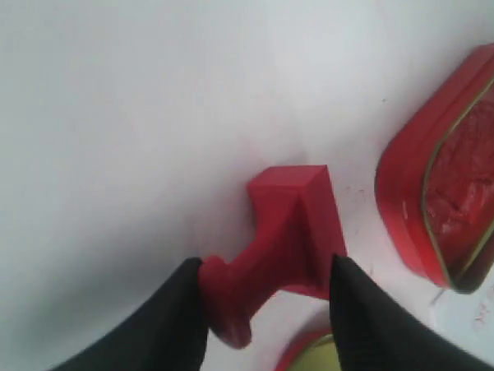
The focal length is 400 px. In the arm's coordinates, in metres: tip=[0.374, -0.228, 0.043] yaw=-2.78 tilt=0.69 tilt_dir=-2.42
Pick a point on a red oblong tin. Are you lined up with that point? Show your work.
Red oblong tin: pixel (450, 220)
Where the gripper would land if lowered straight down: (267, 287)
Offset right in the picture ≈ 0.125 m
Offset up in the picture ≈ 0.001 m
Picture right, in the arm's axes = (cos(yaw), sin(yaw)) = (cos(-2.78), sin(-2.78)) = (-0.935, -0.354)
Picture up, in the arm's axes = (-sin(yaw), cos(yaw)) = (0.354, -0.935)
Move = offset right × picture right + offset up × picture up = 0.125 × (-0.935, -0.354) + 0.001 × (0.354, -0.935) = (-0.117, -0.045) m
New position = tip + move = (0.374, -0.228) + (-0.117, -0.045) = (0.257, -0.273) m
Length of the move = √((-0.117)² + (-0.045)²) = 0.125 m
Lined up (within 0.02 m)? 0.125 ≥ 0.02, so no
